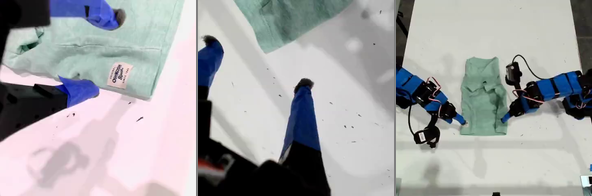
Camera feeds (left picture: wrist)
what depth is the spot at <112, 172> at
Spell it out.
Answer:
one hundred forty-four millimetres
What's the depth to the spot at <105, 178>? Spell it out.
Answer:
one hundred forty-five millimetres
Depth estimate for the spot at <153, 164>, please. Spell it out.
Answer:
one hundred thirty-two millimetres
does the spot at <105, 134> exceed 300 millimetres in distance from the camera
Return a boolean.
Answer:
false
